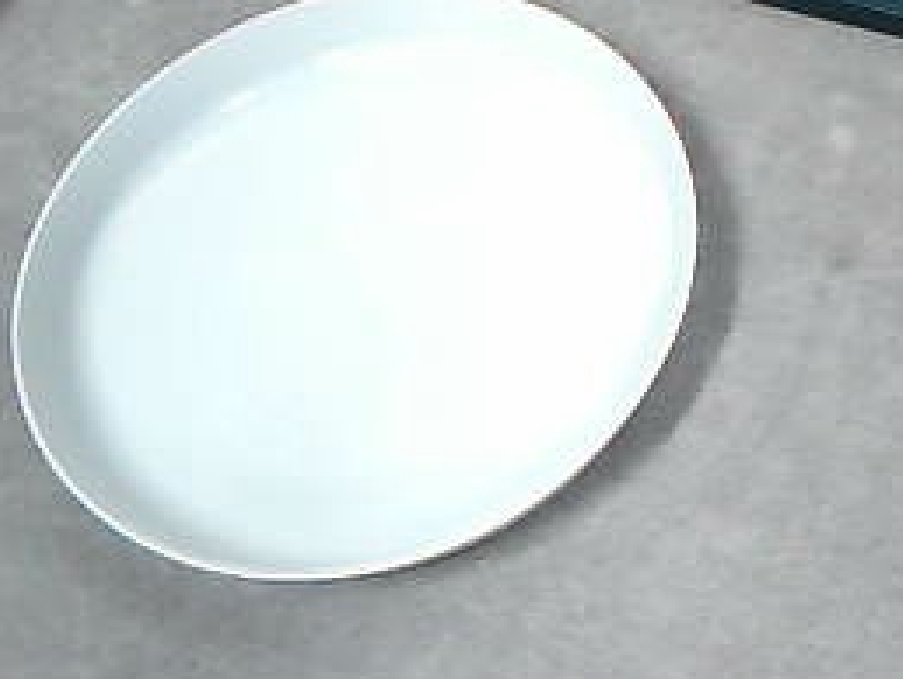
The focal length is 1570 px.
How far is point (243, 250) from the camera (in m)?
0.443
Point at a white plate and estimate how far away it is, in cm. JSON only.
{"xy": [355, 278], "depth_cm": 43.4}
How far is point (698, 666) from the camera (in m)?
0.372
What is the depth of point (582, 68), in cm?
44.7
